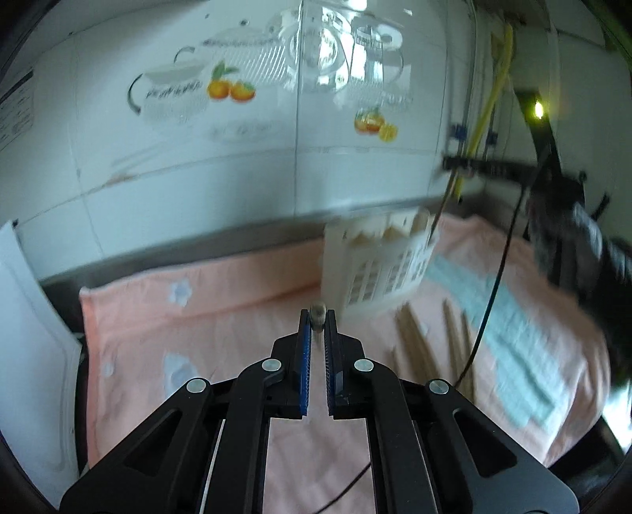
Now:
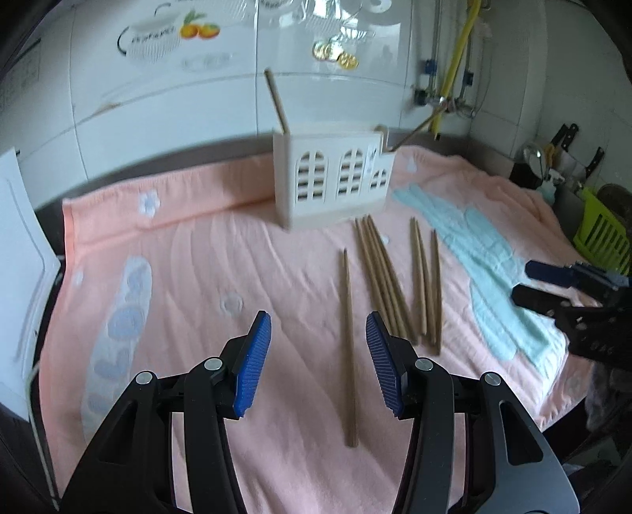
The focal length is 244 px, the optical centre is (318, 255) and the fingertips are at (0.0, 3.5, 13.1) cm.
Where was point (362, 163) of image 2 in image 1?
[409, 261]
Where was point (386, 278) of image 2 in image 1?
[428, 372]
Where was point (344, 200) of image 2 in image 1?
[389, 295]
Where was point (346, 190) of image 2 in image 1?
[392, 287]
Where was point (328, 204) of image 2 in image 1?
[374, 301]
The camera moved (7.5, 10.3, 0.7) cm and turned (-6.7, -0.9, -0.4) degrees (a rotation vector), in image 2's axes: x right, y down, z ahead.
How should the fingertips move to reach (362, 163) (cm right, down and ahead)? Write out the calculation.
Match in image 1: (409, 261)
Lens distortion: too large to triangulate
Depth ≈ 33.0 cm
Right of the camera ≈ 6.3 cm
Down from the camera ≈ -13.3 cm
Offset = (right, down, depth) - fingertips = (6.3, -13.3, 33.0) - (0.0, 3.5, 13.1) = (6.3, -16.8, 19.9) cm
Between the fingers? no
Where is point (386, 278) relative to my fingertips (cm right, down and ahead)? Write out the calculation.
Match in image 1: (428, 372)
Lens distortion: too large to triangulate
Depth ≈ 28.6 cm
Right of the camera ≈ 8.2 cm
Down from the camera ≈ 2.8 cm
Offset = (right, down, depth) - fingertips = (8.2, 2.8, 28.6) - (0.0, 3.5, 13.1) = (8.2, -0.7, 15.5) cm
Between the fingers? no
